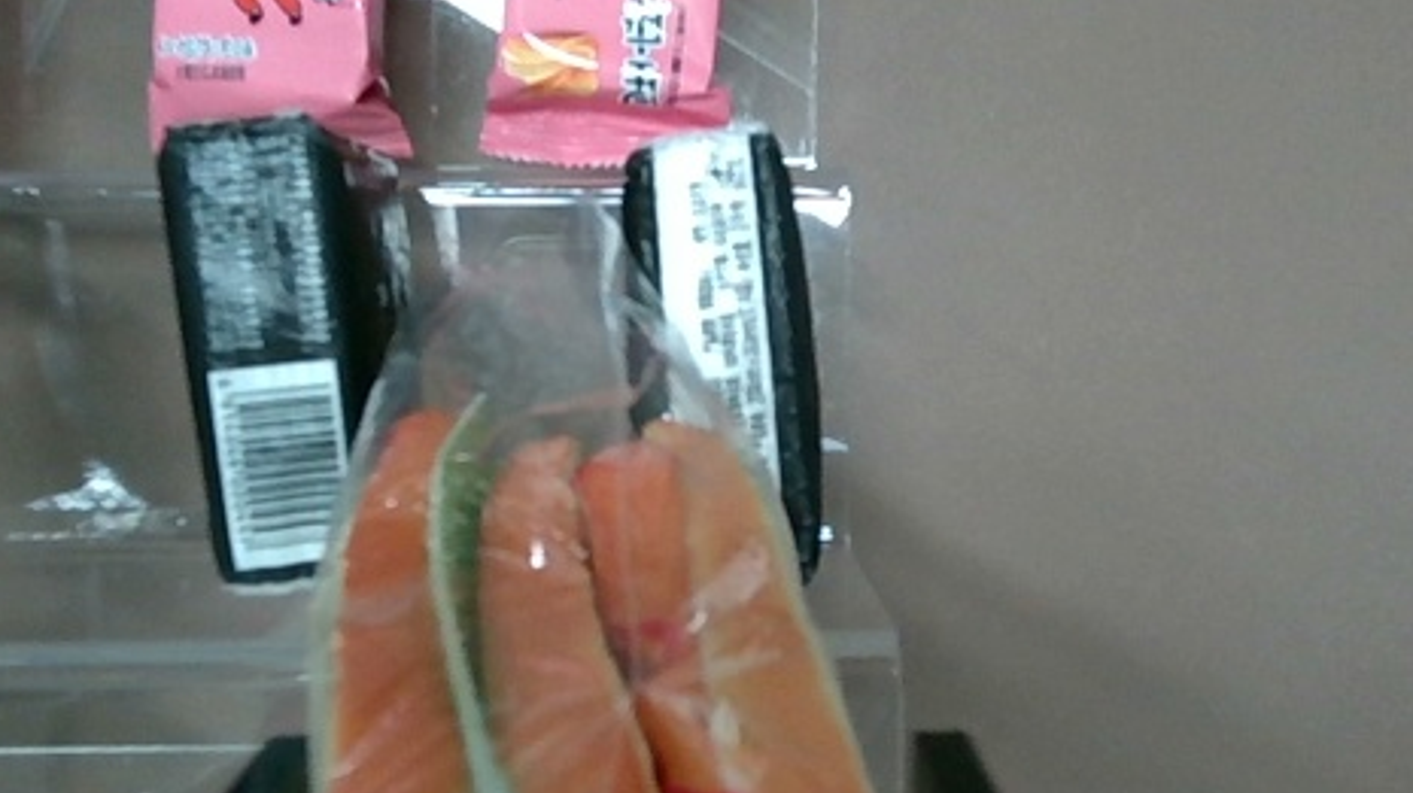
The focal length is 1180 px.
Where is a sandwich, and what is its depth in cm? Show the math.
Location: (581, 755)
Edges: (317, 742), (855, 742)
Size in pixels = 855 - 317 = 538 px
Physical size ≈ 5.0 cm
Depth = focal length · physical size / size in pixels = 1180 · 5.0 / 538 = 11.0 cm
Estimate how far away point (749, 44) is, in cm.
32.7
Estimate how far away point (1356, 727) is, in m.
0.341
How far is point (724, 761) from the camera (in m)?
0.102
